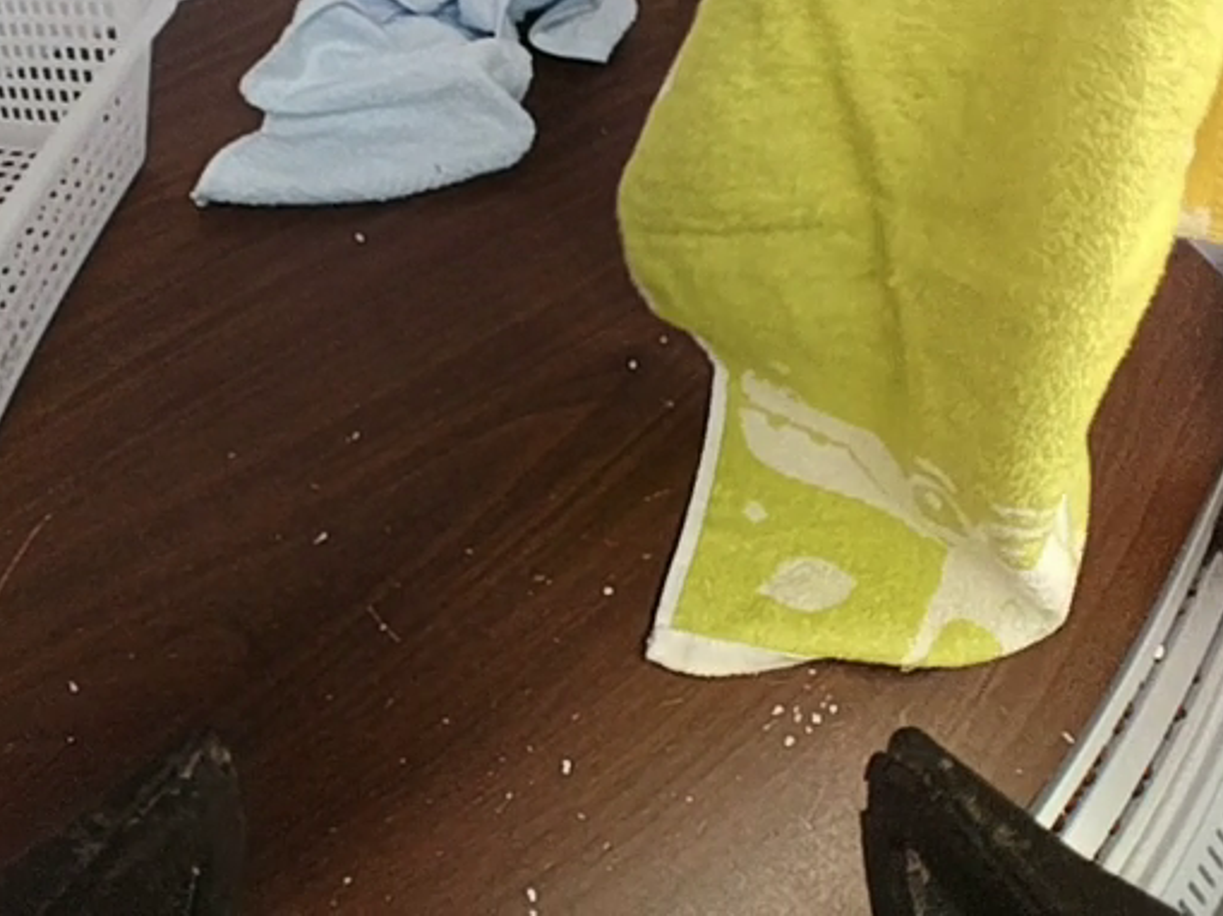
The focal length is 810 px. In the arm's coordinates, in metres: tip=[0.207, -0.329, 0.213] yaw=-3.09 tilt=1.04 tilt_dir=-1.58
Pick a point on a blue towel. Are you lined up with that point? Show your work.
Blue towel: at (389, 89)
Going straight down, the gripper lands at: (489, 835)
Offset right in the image ≈ -0.072 m
Offset up in the image ≈ 0.341 m
Image right, in the arm's axes = (cos(yaw), sin(yaw)) = (cos(-3.09), sin(-3.09)) = (-0.999, -0.052)
Image up, in the arm's axes = (-sin(yaw), cos(yaw)) = (0.052, -0.999)
Move = offset right × image right + offset up × image up = -0.072 × (-0.999, -0.052) + 0.341 × (0.052, -0.999) = (0.090, -0.337) m
Target = tip + move = (0.207, -0.329) + (0.090, -0.337) = (0.297, -0.666) m
Length of the move = √(0.090² + (-0.337)²) = 0.349 m
Lined up (within 0.02 m)? 0.349 ≥ 0.02, so no
